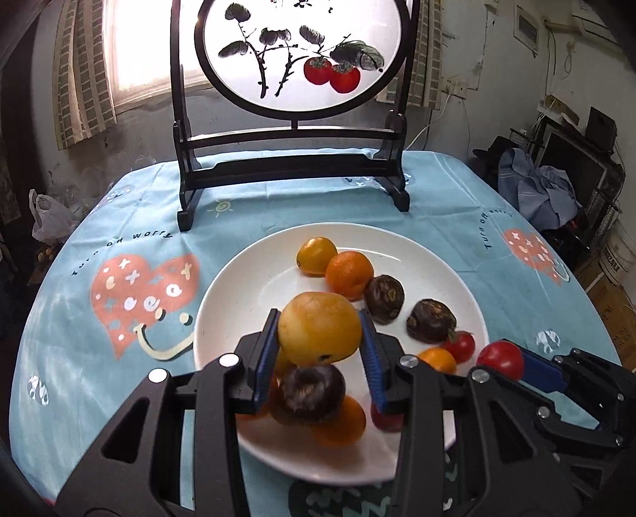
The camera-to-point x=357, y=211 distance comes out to 35.5 centimeters.
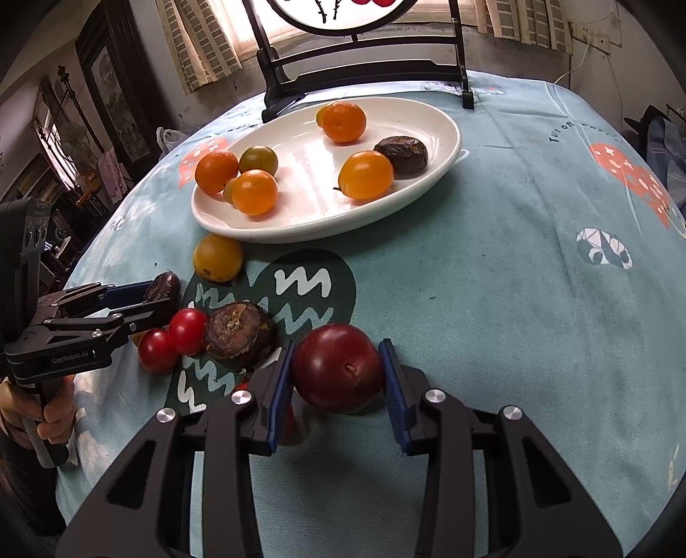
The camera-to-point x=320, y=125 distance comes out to 27.4 centimeters.
